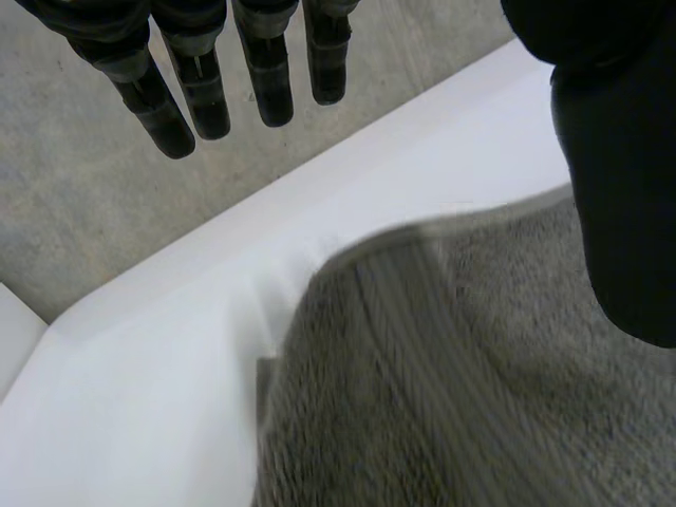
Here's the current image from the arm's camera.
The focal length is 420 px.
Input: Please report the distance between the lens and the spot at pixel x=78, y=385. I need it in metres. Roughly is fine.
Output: 0.34
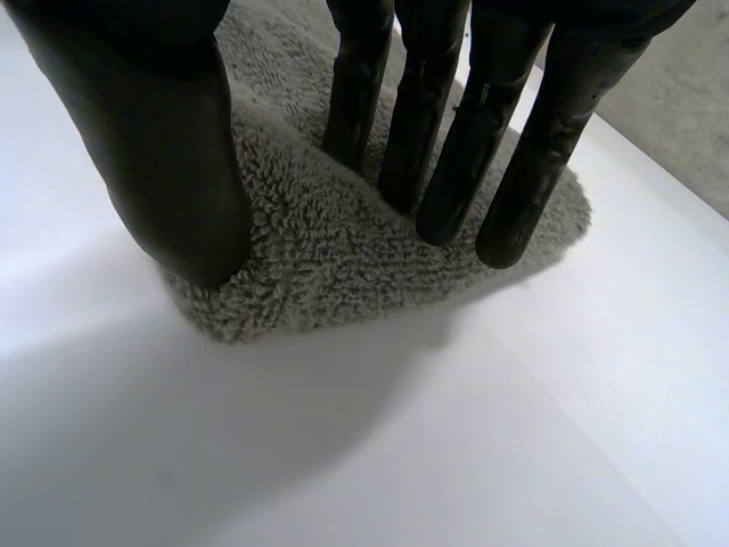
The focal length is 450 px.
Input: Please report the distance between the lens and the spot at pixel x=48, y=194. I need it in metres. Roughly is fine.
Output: 0.21
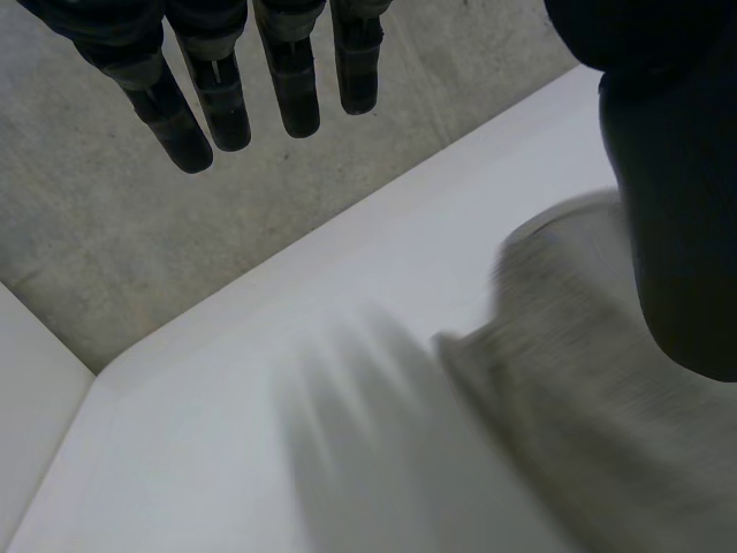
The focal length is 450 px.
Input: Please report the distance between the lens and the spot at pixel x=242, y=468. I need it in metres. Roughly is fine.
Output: 0.28
